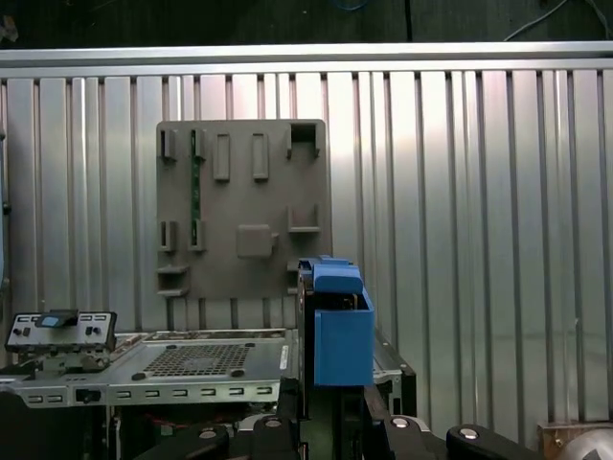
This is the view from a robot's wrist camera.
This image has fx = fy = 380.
[request] Guess how far the disk at pixel (337, 331) is from the lens. Give it in centimetres.
[reply] Around 12.1 cm
[request] How much more distant than pixel (14, 432) is pixel (4, 118) (centimetres)?
[reply] Around 11.9 cm
[request] Seen from the camera, which is farther off, pixel (56, 296) or pixel (354, 38)?
[reply] Pixel (354, 38)
[request] I need to know: is the fixture plate at pixel (244, 205) over 74 cm from the camera?
[reply] No
[request] Distance of pixel (283, 75) relative to the disk at pixel (337, 331) (centimetres)?
[reply] Around 41.8 cm
[request] Quick one: depth of pixel (283, 75) (centimetres)?
[reply] Around 46.9 cm
[request] Measure the straight-line distance from pixel (196, 145) to the fixture plate at pixel (244, 205). Give it in centimetres.
[reply] Around 8.9 cm
